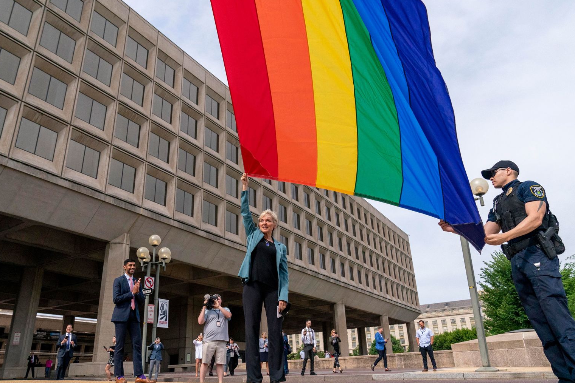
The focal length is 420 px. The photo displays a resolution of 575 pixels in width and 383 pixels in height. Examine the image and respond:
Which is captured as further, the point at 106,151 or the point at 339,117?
the point at 106,151

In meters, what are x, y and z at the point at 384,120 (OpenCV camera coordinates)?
(1.12, -0.82, 4.82)

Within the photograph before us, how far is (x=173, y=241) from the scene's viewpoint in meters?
22.9

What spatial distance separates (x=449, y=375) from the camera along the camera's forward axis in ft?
29.7

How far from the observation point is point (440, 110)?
535 centimetres

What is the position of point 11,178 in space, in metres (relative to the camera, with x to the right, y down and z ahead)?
(-10.74, -0.52, 16.28)

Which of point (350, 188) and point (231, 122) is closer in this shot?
point (350, 188)

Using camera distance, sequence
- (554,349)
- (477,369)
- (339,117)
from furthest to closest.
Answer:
(477,369) → (339,117) → (554,349)

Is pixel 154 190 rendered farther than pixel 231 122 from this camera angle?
No

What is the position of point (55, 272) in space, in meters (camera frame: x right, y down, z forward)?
(-13.88, 4.84, 25.06)

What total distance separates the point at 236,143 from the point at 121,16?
11158 millimetres

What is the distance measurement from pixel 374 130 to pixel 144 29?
24.2 metres

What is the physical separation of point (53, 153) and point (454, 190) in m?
18.4

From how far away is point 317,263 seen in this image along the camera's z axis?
36.5 meters

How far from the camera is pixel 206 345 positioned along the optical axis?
7.73 m

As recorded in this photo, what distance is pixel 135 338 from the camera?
7.21 metres

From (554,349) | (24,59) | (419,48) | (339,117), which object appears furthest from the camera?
(24,59)

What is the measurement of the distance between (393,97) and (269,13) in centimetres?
175

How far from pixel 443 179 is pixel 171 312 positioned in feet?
104

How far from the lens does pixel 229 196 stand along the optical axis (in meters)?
28.2

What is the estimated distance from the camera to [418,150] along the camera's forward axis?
4935 mm

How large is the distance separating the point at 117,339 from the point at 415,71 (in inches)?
249

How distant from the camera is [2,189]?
1620 centimetres
